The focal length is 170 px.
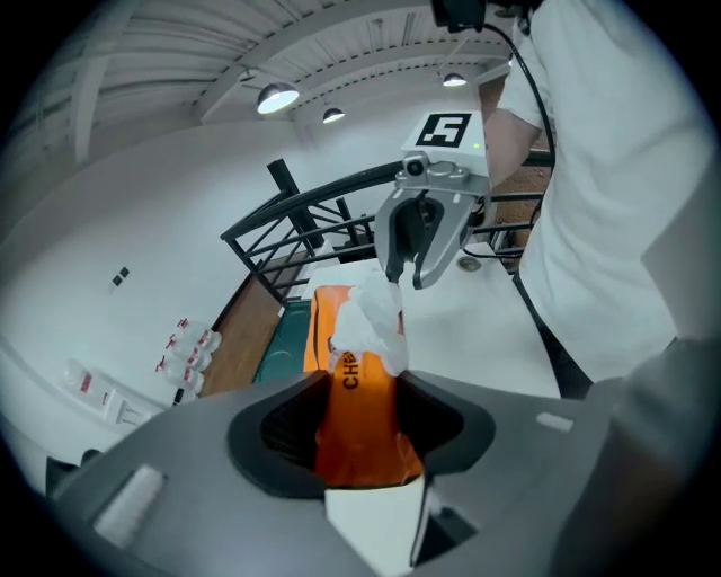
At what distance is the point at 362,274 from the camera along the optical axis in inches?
20.90

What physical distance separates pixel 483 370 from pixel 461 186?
29.9cm

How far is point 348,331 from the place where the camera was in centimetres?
10.1

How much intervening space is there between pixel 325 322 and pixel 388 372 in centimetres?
5.1

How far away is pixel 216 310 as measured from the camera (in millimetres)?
1786

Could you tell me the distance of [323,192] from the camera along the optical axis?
74.2cm

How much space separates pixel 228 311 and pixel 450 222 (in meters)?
2.627

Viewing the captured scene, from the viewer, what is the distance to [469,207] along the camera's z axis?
13.0cm

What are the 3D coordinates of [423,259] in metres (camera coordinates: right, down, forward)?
(0.051, -0.022, 0.133)

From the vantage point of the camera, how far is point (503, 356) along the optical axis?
0.249m

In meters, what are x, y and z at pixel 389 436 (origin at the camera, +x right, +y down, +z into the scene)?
(0.015, 0.079, 0.072)

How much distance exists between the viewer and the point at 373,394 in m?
0.082

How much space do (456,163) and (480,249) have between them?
400 millimetres

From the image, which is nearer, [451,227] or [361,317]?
[361,317]

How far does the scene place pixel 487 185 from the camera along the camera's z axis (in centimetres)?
12.4

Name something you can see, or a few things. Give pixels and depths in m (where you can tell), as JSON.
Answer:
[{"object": "tissue", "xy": [373, 322], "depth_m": 0.101}, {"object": "orange box", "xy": [356, 445]}]

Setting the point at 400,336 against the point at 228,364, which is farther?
the point at 228,364

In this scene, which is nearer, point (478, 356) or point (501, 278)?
point (478, 356)
